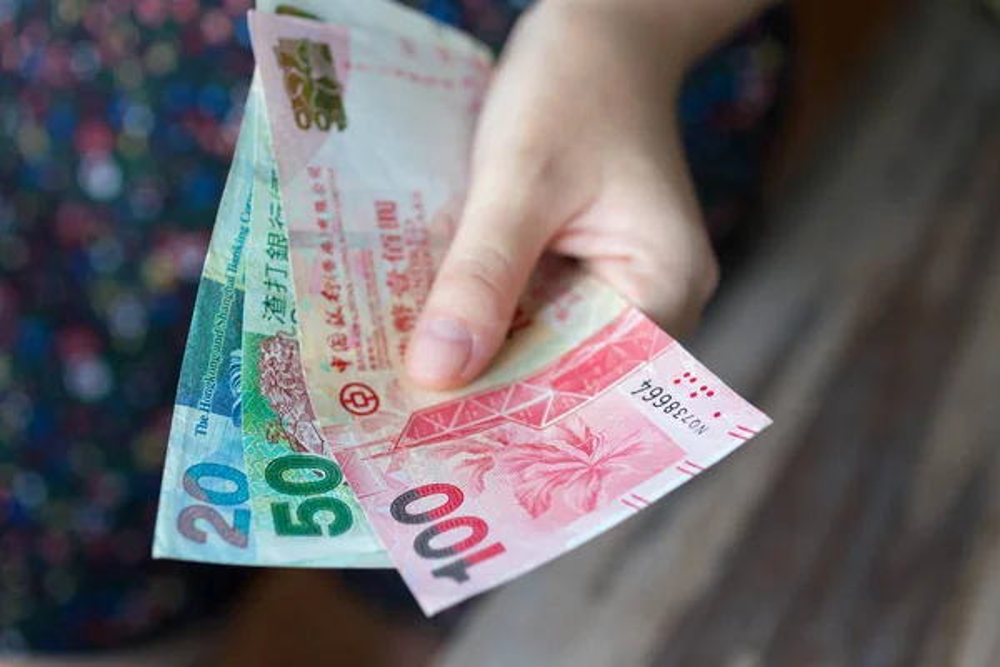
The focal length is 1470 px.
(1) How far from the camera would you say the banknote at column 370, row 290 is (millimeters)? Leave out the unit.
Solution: 310
